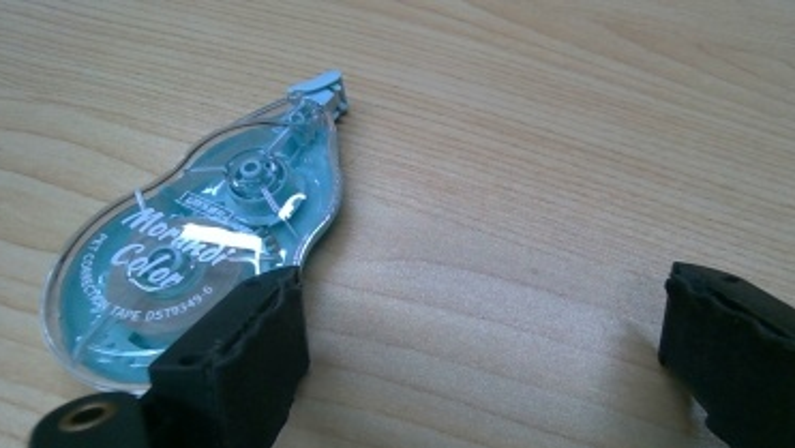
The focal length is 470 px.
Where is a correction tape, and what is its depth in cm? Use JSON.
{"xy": [228, 221], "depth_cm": 9.5}
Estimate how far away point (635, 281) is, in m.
0.113
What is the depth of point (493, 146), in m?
0.133
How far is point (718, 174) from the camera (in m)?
0.128
